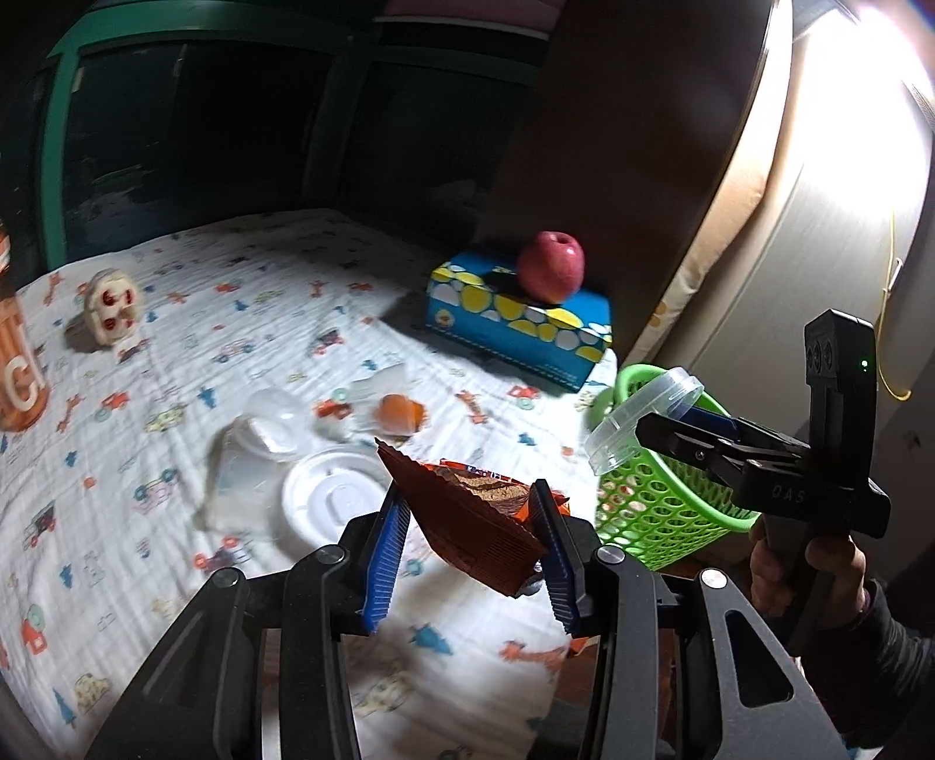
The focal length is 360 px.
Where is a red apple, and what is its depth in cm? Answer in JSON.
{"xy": [550, 265], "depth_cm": 36.9}
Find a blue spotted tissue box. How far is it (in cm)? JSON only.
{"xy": [478, 304], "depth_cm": 40.7}
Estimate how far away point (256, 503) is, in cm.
22.7
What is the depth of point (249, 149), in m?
0.480
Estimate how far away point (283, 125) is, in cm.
50.9
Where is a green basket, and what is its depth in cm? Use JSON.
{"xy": [660, 507], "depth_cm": 32.6}
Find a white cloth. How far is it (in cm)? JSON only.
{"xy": [245, 296], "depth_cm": 40.5}
